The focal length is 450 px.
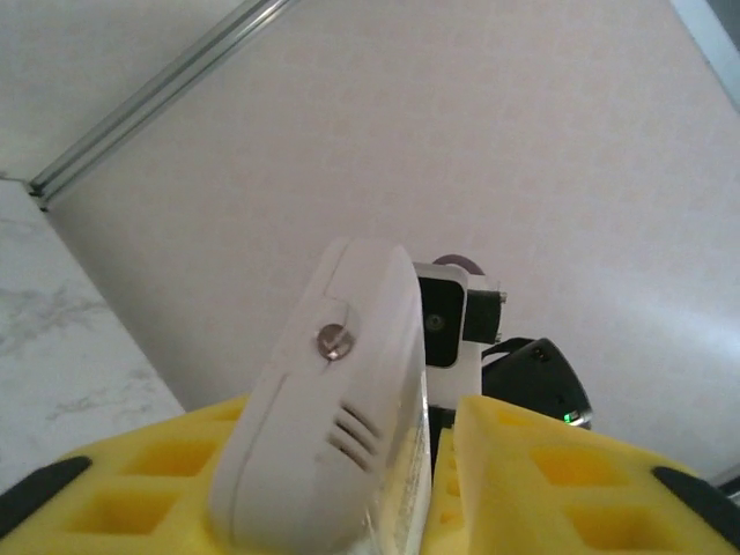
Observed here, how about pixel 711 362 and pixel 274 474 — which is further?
pixel 711 362

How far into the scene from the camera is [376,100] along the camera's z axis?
2.295ft

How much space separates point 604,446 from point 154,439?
0.070m

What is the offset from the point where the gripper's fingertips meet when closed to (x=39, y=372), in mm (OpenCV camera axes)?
(-390, 85, 435)

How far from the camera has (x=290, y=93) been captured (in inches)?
27.98

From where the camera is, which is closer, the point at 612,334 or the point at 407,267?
the point at 407,267

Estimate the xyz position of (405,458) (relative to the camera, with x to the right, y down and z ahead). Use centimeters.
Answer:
(0.7, 3.5, 8.5)

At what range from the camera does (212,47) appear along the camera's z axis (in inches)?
27.17

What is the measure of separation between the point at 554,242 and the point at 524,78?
0.829ft

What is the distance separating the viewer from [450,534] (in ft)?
0.417

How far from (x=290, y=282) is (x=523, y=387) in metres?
0.531

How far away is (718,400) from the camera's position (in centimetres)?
71.1

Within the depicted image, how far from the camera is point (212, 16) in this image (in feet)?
2.153

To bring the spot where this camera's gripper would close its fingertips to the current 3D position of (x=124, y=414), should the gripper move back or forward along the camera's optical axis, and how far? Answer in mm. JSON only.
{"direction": "forward", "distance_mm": 506}

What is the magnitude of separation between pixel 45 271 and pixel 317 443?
72.6 cm

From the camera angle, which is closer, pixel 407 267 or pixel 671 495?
pixel 671 495

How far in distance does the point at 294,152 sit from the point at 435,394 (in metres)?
0.594

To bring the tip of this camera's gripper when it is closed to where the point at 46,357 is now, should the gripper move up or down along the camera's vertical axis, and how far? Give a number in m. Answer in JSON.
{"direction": "down", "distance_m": 0.071}

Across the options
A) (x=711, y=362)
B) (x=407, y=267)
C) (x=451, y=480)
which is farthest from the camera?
(x=711, y=362)

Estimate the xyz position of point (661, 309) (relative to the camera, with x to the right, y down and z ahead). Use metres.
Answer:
(0.458, 0.053, 0.700)

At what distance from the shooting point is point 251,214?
0.738 meters

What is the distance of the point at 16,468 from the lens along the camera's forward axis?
0.447 meters

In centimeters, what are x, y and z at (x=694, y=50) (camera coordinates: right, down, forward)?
(47.5, -32.9, 65.4)

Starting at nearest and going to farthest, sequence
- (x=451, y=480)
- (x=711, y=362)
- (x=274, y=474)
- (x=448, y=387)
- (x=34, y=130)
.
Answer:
(x=274, y=474) < (x=451, y=480) < (x=448, y=387) < (x=34, y=130) < (x=711, y=362)

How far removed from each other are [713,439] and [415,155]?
66.0 cm

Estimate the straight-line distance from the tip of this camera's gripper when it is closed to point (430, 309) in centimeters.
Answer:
10.6

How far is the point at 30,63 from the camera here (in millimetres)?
529
